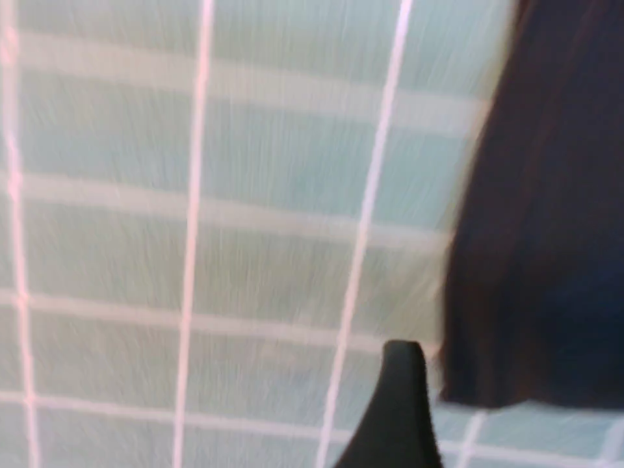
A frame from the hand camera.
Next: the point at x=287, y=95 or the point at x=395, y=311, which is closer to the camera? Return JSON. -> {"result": "point at x=287, y=95"}
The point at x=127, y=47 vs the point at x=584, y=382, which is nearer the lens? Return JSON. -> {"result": "point at x=127, y=47"}
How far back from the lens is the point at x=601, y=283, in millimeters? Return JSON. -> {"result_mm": 164}
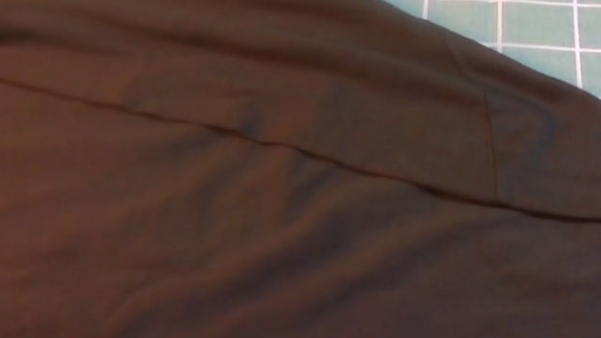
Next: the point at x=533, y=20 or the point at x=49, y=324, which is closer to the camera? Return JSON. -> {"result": "point at x=49, y=324"}
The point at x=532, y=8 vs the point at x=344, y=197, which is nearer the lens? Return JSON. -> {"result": "point at x=344, y=197"}
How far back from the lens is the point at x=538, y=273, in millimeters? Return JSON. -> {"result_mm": 437}
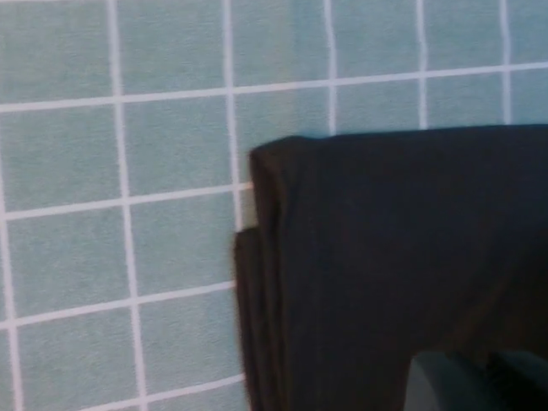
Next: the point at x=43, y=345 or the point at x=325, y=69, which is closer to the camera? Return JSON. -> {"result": "point at x=43, y=345"}
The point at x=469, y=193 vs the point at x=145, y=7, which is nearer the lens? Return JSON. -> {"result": "point at x=145, y=7"}
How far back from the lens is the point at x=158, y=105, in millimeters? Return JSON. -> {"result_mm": 292}
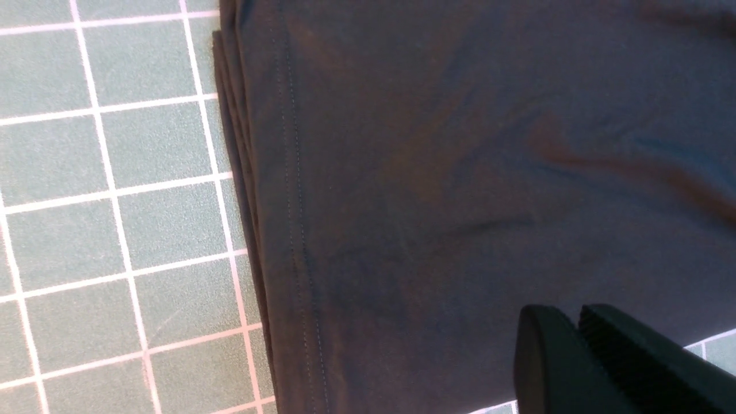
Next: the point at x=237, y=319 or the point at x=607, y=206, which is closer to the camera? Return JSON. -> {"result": "point at x=237, y=319"}
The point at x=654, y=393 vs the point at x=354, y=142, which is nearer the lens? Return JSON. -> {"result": "point at x=654, y=393"}
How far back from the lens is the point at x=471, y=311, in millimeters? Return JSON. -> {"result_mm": 291}
